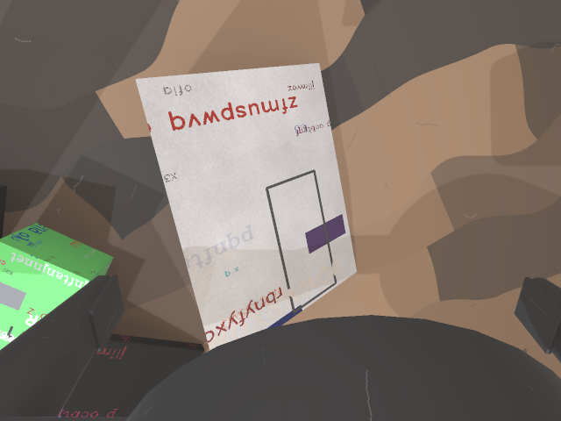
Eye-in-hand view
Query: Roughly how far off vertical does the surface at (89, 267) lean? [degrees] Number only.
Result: 0
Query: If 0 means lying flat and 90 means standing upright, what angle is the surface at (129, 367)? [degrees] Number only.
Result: 28
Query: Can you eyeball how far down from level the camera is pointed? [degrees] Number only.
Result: 78
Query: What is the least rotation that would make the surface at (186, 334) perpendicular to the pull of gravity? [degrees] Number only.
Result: 0
